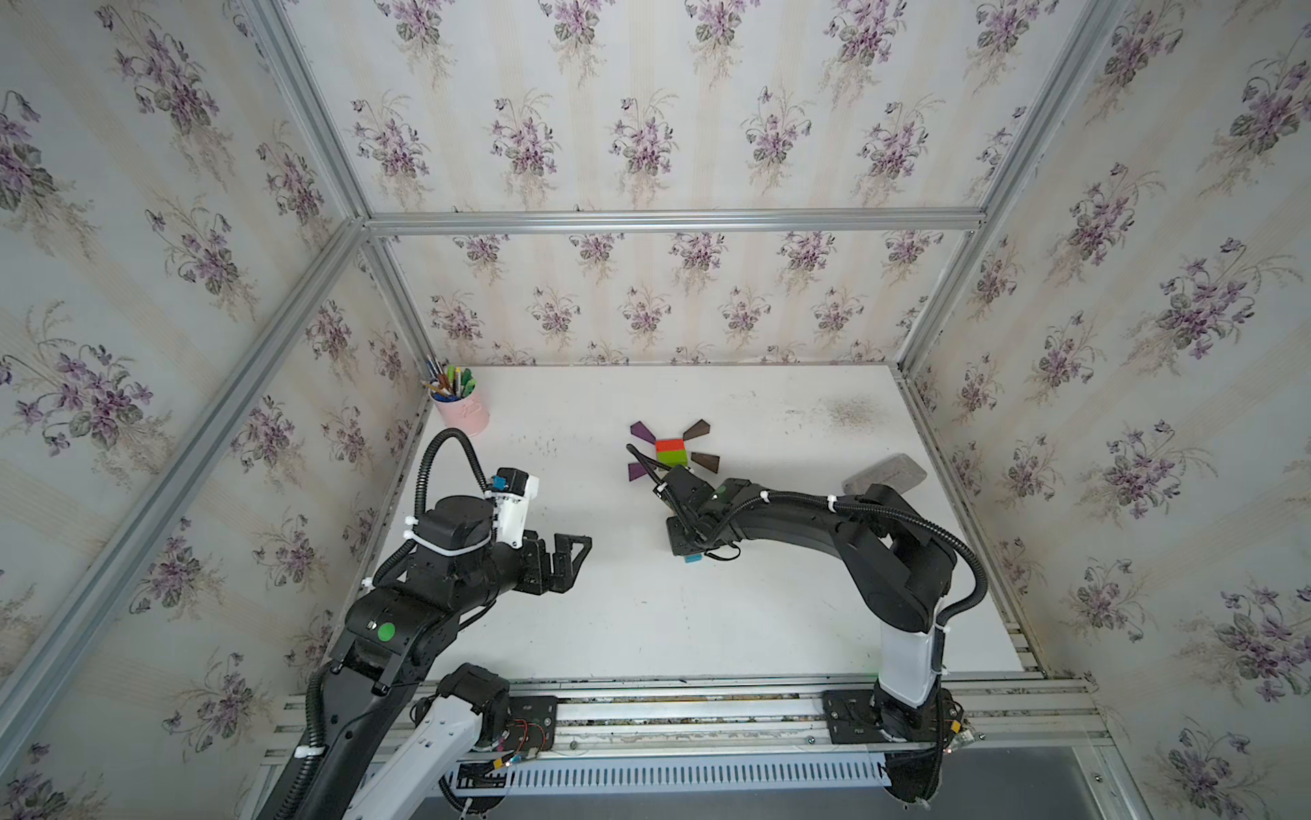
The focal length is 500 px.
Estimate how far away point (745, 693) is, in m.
0.776
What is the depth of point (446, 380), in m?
1.039
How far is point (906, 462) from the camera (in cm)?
101.8
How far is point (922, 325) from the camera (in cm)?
117.7
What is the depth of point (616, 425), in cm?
109.9
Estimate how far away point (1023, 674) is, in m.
0.805
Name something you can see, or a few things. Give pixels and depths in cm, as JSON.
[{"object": "purple triangle block", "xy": [640, 429], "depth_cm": 107.7}, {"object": "coloured pens bunch", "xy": [447, 383], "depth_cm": 104.3}, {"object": "aluminium mounting rail", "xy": [763, 718], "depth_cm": 76.2}]
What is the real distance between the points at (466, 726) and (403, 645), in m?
0.253
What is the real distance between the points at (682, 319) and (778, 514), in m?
0.670
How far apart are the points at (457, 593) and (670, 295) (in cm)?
80.1
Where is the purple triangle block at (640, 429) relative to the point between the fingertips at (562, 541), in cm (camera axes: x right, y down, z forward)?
9.1, -14.2, 39.2
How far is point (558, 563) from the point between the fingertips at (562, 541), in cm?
9.9
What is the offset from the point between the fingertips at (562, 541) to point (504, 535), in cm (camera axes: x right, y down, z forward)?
-5.1, -3.1, -9.5
